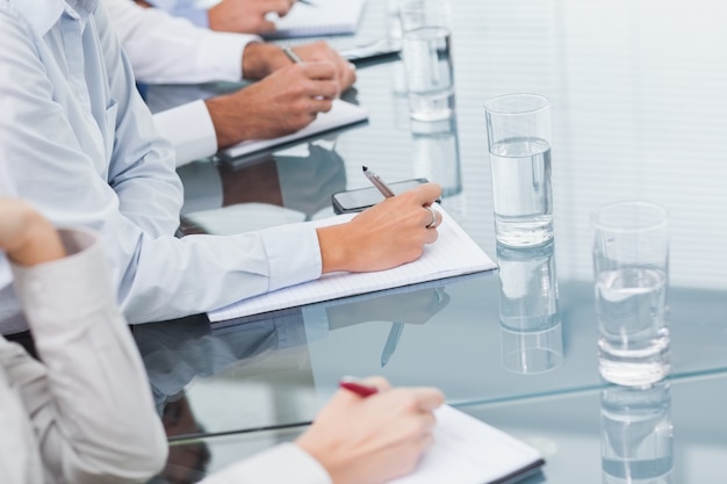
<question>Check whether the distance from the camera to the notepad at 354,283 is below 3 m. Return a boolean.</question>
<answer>true</answer>
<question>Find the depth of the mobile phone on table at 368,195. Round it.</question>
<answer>1.9 m</answer>
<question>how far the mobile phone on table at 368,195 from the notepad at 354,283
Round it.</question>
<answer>0.2 m</answer>
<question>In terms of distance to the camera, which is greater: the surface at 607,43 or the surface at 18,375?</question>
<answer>the surface at 607,43</answer>
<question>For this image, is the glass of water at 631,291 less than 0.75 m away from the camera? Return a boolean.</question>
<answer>false</answer>
